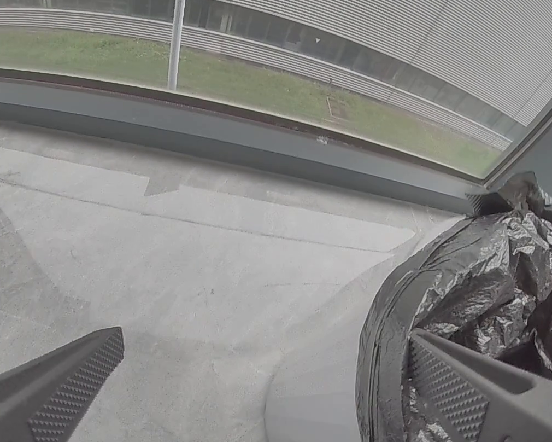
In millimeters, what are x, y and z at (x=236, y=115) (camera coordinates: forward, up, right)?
(461, 180, -67)

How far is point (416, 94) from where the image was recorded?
1.526 feet

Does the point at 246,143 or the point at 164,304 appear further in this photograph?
the point at 246,143

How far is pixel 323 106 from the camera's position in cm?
48.3

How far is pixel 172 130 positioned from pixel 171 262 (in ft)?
0.67

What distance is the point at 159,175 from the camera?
404 mm

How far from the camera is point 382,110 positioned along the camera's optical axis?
49.3 centimetres

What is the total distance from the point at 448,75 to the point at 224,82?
0.40 meters

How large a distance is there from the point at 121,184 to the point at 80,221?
3.21 inches

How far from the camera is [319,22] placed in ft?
1.19

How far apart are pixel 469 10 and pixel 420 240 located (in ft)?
1.34

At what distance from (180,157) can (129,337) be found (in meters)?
0.28

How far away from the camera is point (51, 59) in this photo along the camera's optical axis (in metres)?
0.36

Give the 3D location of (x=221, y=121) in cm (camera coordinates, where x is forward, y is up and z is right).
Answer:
(44.4, 16.4, -9.0)

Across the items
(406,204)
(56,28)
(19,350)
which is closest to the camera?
(19,350)

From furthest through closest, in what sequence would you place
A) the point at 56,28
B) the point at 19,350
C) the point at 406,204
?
the point at 406,204
the point at 56,28
the point at 19,350

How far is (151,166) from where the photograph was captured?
1.338 ft

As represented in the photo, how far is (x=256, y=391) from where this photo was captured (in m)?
0.29

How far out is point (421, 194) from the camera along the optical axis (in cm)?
54.2

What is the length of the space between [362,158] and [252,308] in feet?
1.09

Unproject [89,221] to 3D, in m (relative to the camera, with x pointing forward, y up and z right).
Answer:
(0.330, -0.005, -0.245)

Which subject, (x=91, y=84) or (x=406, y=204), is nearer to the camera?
(x=91, y=84)

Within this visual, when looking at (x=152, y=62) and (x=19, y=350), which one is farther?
(x=152, y=62)
